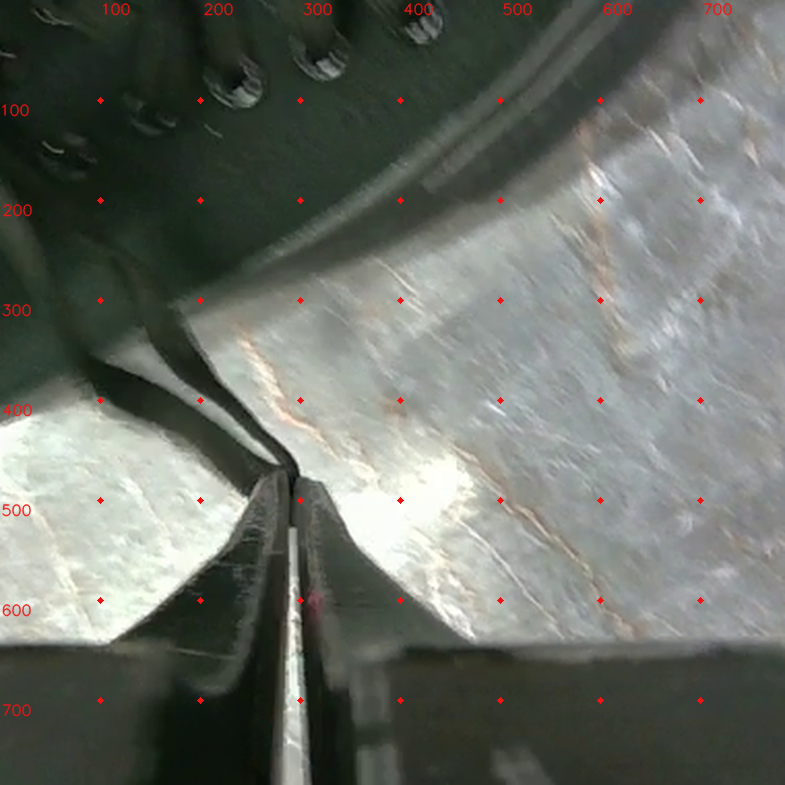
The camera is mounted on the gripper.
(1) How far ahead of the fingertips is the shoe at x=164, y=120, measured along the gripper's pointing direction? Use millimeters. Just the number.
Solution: 47
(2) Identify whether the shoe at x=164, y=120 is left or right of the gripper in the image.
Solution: left
